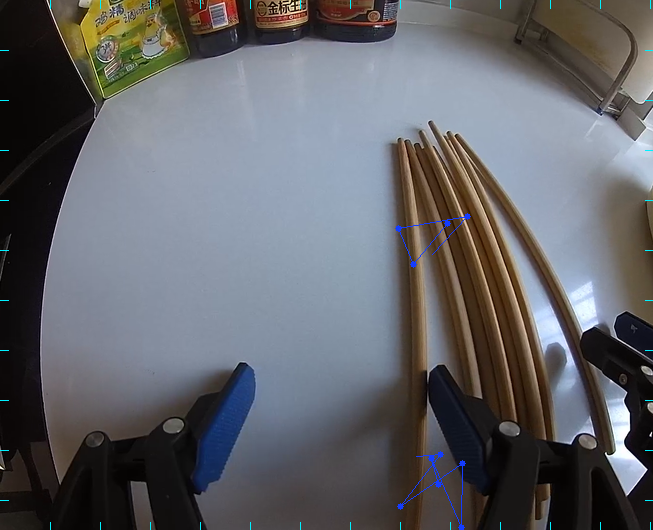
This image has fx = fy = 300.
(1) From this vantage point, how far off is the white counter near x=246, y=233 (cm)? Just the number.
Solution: 15.2
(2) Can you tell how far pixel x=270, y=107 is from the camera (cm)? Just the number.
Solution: 20.4
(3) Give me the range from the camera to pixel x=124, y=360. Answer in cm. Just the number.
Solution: 12.2
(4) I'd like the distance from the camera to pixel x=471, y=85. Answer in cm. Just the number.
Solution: 23.0
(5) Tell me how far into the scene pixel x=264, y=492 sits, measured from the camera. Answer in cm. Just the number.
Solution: 9.7
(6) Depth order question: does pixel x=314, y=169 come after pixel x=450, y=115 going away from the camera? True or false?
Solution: false
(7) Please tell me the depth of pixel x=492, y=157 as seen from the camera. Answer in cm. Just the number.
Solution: 18.0
